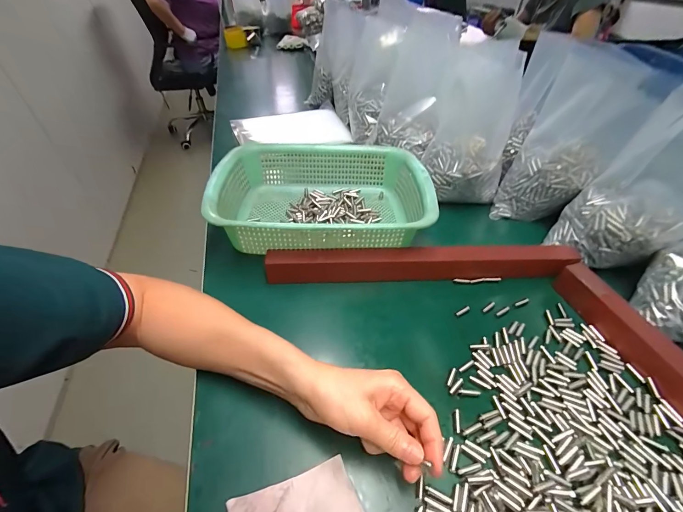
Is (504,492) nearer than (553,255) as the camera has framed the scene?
Yes

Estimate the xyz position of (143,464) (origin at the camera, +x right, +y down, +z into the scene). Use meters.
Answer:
(-0.236, 0.248, 0.373)

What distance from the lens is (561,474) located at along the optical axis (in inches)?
10.14

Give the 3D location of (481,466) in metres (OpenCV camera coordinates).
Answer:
(0.117, 0.176, 0.261)

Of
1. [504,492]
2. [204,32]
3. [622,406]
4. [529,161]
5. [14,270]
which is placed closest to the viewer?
[14,270]

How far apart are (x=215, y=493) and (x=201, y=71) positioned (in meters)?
2.391

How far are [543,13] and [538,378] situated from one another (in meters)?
1.555

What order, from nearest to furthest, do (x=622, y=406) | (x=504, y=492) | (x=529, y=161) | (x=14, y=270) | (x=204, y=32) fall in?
(x=14, y=270) < (x=504, y=492) < (x=622, y=406) < (x=529, y=161) < (x=204, y=32)

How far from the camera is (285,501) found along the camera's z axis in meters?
0.240

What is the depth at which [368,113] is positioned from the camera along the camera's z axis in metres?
0.662

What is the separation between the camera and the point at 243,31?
1252 millimetres

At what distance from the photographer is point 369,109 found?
660mm

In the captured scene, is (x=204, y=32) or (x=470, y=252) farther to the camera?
(x=204, y=32)

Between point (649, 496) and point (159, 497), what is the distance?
457mm

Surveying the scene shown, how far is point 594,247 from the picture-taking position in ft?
1.345

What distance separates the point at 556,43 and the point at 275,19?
1.275 meters

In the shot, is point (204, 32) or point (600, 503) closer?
point (600, 503)

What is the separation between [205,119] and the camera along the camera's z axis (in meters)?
2.338

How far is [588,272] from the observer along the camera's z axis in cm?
38.6

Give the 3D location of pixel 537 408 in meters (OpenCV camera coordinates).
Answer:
(0.185, 0.144, 0.297)

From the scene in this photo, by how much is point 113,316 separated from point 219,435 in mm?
133

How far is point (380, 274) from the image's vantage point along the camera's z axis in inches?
15.94

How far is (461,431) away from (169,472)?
0.334m
